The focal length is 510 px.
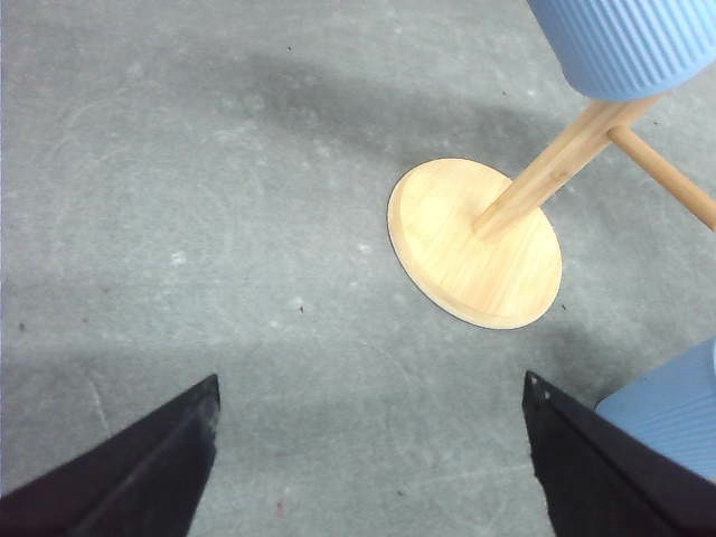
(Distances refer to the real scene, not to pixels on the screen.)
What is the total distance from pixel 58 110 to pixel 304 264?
0.610ft

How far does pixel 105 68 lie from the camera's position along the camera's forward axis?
36.0 cm

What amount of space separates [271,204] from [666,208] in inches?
16.78

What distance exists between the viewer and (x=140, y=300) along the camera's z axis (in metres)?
0.289

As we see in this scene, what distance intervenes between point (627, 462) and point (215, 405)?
87mm

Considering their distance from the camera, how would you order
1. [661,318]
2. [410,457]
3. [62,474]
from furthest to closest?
[661,318] → [410,457] → [62,474]

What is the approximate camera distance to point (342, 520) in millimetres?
271

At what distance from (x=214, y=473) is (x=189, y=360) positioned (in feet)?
0.202

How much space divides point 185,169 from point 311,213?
8.9 cm

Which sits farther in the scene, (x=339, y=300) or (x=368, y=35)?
(x=368, y=35)

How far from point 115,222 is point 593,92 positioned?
27.0cm

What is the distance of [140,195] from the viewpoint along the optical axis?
32.1 centimetres

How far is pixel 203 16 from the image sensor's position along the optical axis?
42.3 centimetres

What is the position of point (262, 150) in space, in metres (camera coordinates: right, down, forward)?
(-0.082, -0.087, 0.377)

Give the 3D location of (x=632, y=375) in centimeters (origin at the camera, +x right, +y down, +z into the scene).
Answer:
(20.6, 8.5, 40.5)

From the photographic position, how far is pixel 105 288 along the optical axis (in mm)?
285

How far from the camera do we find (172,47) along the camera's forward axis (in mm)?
394

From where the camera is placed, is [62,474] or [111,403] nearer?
[62,474]

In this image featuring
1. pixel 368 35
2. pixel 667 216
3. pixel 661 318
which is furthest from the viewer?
pixel 667 216

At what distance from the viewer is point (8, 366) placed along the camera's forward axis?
0.248 metres

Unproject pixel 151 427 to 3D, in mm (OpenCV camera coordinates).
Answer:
(-43, 31, 98)

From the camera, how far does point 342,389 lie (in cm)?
30.8

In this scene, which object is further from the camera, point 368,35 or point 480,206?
point 368,35
